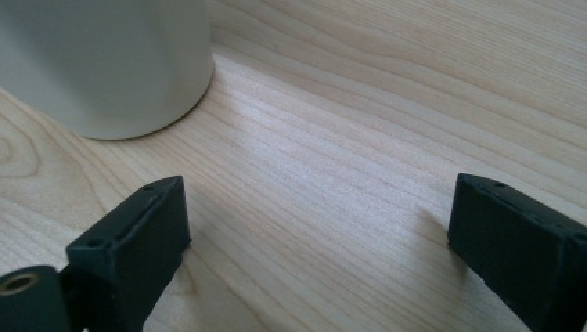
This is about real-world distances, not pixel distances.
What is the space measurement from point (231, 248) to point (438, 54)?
0.126 m

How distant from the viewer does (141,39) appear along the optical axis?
3.32 inches

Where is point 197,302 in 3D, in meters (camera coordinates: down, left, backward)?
(0.041, 0.029, -0.090)

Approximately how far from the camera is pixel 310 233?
10.1 centimetres

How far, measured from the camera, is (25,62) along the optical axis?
7.7cm

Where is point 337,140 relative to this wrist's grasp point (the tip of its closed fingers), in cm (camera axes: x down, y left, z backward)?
(-1.6, -0.8, -0.5)

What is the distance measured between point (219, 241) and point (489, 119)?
0.116m

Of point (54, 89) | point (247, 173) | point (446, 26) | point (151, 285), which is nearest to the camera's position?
point (151, 285)

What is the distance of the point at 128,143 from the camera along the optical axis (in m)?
0.116

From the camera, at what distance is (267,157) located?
0.114 meters

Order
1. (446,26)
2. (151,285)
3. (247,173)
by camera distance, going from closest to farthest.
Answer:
1. (151,285)
2. (247,173)
3. (446,26)

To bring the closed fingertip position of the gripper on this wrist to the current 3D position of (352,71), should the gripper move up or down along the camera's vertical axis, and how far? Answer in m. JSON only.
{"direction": "up", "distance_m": 0.049}

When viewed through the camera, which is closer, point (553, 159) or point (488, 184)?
point (488, 184)

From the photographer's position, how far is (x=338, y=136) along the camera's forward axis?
0.119 m

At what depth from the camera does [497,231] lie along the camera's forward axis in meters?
0.070

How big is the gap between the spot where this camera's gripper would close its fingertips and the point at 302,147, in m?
0.015

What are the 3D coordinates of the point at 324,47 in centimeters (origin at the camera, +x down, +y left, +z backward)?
(-5.6, -1.5, -14.2)

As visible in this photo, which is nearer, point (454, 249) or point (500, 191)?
point (500, 191)

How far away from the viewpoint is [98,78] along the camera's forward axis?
0.086 m

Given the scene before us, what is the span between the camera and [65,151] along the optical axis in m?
0.115

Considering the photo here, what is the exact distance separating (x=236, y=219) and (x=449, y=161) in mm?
82

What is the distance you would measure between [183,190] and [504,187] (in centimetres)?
8.3

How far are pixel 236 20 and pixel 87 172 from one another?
98mm

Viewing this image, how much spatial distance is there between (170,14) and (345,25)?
9.1 cm

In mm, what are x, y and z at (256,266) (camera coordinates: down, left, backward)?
(32, 11, -96)

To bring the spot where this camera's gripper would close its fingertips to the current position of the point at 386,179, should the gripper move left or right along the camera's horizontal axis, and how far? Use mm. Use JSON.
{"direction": "right", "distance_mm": 26}
